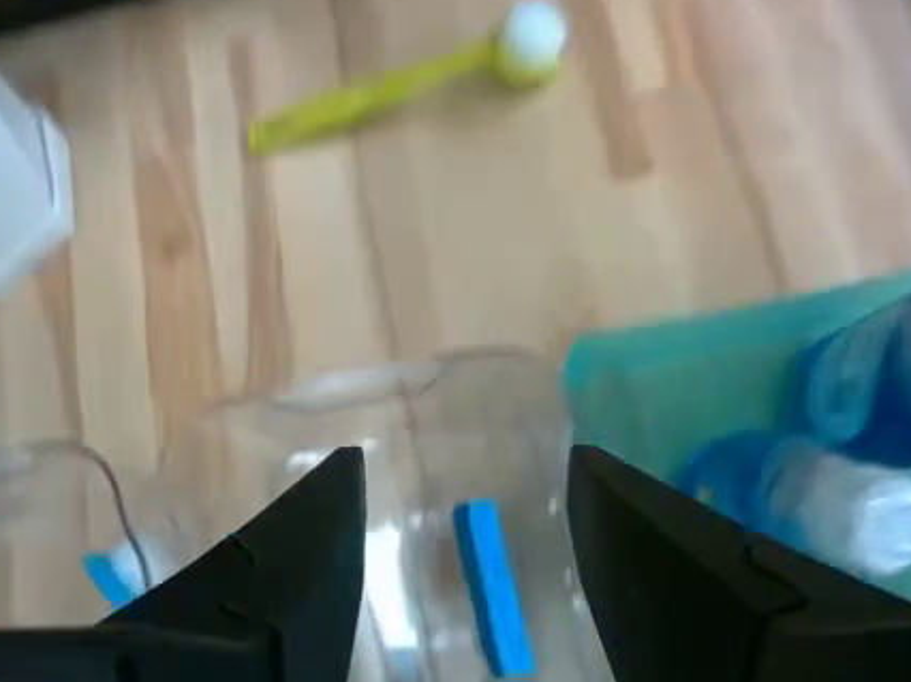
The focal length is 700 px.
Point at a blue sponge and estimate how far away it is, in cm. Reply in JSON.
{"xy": [488, 574], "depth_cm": 25.4}
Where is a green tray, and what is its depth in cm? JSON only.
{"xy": [678, 381], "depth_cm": 36.7}
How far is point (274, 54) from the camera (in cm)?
44.3
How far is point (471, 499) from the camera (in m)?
0.366
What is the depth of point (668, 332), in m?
0.372
